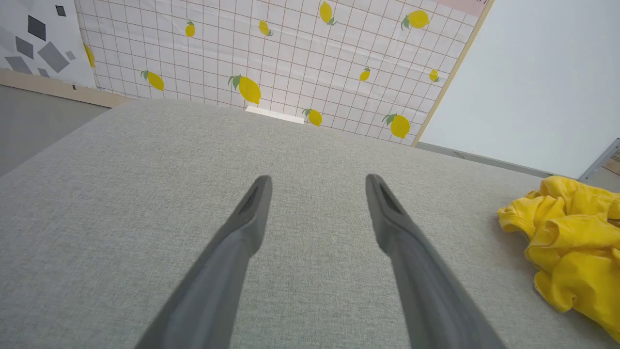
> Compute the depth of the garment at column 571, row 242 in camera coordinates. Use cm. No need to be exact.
Approximately 19 cm.
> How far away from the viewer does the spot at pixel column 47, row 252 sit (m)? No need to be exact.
The spot at pixel column 47, row 252 sits about 0.15 m away.
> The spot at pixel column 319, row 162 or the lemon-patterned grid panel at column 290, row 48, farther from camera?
The lemon-patterned grid panel at column 290, row 48 is the more distant one.
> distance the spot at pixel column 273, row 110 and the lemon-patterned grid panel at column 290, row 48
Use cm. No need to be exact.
It's about 23 cm.
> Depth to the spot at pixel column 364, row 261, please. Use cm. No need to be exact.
Estimated at 20 cm.
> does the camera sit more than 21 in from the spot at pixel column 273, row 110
Yep.
